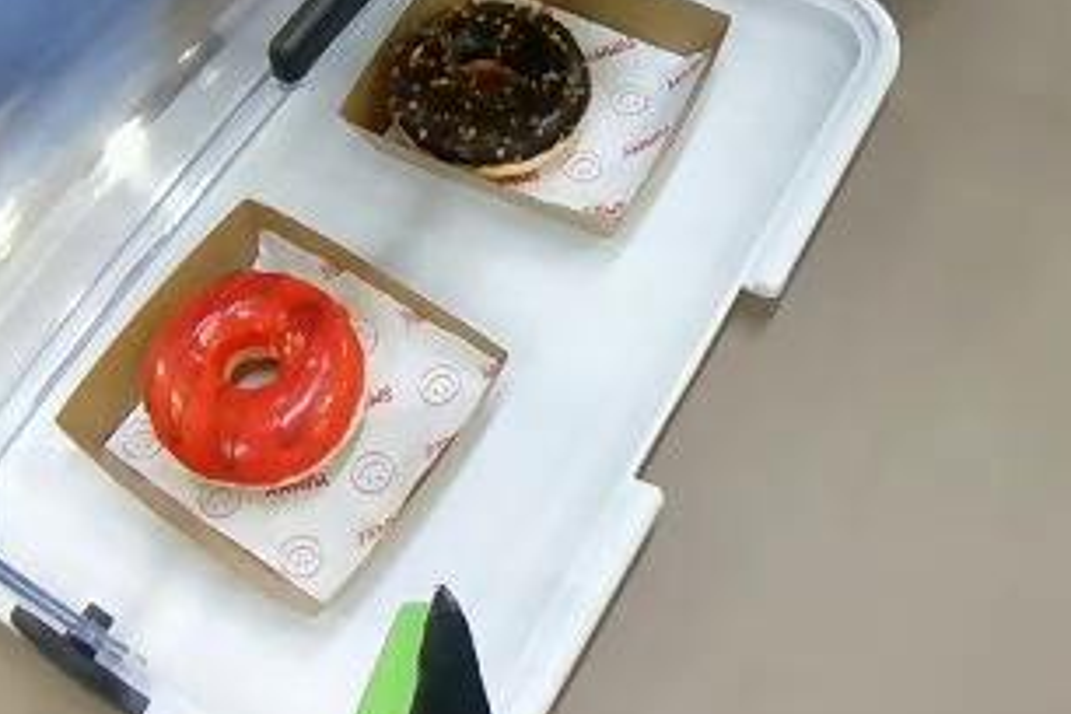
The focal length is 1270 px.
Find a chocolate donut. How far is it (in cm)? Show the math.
Pixel: (488, 82)
Endpoints: (390, 87), (589, 87)
Size in pixels = 589 - 390 = 199 px
Actual size ~ 9.1 cm
Depth = focal length * actual size / size in pixels = 1270 * 9.1 / 199 = 58.1 cm
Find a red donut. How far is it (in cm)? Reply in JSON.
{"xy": [246, 432], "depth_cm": 46.5}
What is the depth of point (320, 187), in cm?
56.3
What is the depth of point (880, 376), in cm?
54.2
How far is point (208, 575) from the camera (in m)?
0.465
